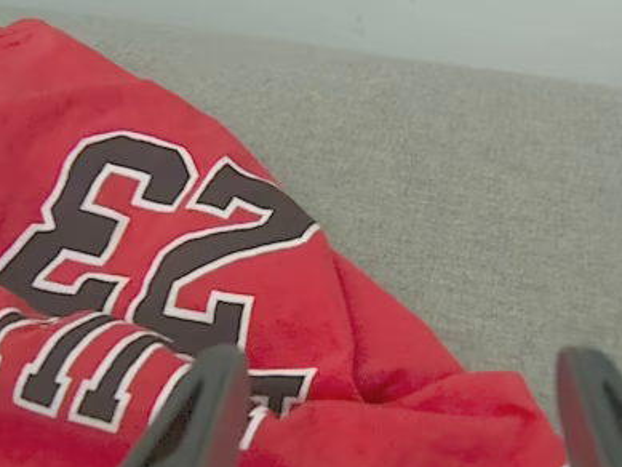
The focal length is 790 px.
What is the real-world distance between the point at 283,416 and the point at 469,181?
159mm

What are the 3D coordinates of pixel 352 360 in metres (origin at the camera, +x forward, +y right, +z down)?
(0.209, 0.011, 0.034)

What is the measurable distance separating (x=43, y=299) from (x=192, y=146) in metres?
0.076

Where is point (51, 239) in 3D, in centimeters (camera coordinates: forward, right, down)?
(26.8, -8.4, 0.2)

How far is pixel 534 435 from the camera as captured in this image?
189mm

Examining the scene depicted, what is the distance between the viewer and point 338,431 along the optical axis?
0.608ft

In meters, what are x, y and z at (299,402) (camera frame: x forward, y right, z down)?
(0.203, -0.003, 0.044)

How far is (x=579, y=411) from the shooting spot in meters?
0.090

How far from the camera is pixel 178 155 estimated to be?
28.3 centimetres

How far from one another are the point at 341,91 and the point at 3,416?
233 millimetres

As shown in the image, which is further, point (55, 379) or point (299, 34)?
point (299, 34)

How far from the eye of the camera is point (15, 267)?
0.261 m

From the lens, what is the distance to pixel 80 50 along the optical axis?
37.5 centimetres

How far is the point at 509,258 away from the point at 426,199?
0.045 metres

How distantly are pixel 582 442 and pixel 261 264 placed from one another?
0.525 ft

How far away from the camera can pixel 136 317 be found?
242 mm

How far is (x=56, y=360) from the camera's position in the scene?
7.81 inches

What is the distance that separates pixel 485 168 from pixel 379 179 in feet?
0.151

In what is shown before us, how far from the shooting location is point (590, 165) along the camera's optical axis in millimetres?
327
